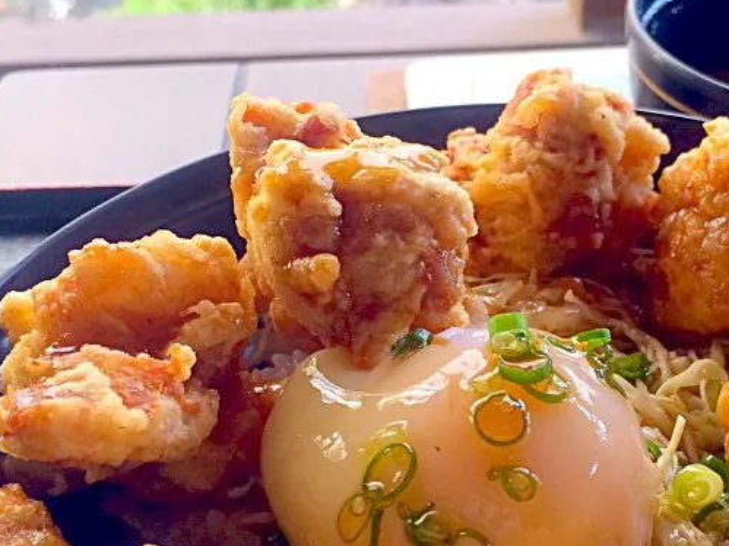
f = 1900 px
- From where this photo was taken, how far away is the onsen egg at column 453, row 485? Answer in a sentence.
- Along the camera's viewing axis, the onsen egg at column 453, row 485 is 26.9 centimeters out.
